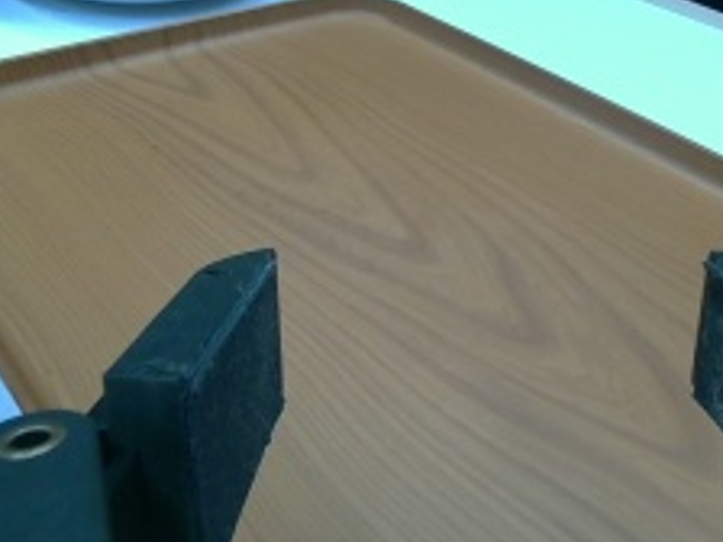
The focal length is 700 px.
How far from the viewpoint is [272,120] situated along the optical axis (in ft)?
1.010

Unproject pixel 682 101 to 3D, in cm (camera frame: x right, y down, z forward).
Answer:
(16.9, -9.0, 35.3)

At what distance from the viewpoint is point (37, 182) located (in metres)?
0.267

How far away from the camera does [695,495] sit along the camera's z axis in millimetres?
173

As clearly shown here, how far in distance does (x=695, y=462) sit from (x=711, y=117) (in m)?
0.224

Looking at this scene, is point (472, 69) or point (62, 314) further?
point (472, 69)

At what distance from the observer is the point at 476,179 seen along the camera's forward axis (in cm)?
28.1

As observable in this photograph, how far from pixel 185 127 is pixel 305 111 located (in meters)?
0.052

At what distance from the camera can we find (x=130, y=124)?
0.986 ft

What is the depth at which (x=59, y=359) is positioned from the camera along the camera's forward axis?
20.3cm

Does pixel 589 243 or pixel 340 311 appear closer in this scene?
pixel 340 311

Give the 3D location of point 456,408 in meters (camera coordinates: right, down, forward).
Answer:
(0.027, 0.038, 0.193)

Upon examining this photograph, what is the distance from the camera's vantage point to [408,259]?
0.786 ft

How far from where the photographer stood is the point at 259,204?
26.0 cm

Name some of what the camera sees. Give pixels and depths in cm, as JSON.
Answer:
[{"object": "tray", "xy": [424, 191], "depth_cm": 27.2}]

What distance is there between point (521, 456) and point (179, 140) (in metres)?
0.189

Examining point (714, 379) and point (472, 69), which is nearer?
point (714, 379)
